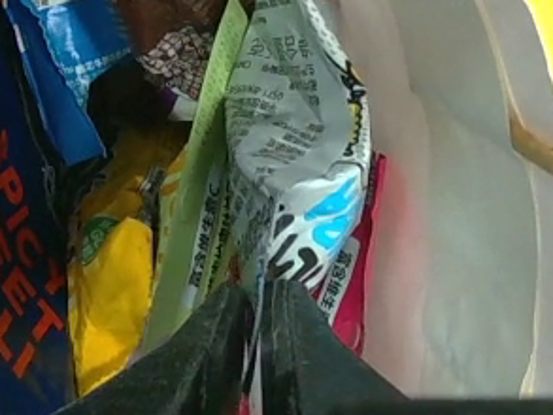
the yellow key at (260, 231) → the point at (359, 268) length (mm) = not in the image
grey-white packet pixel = (291, 119)
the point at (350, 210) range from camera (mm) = 148
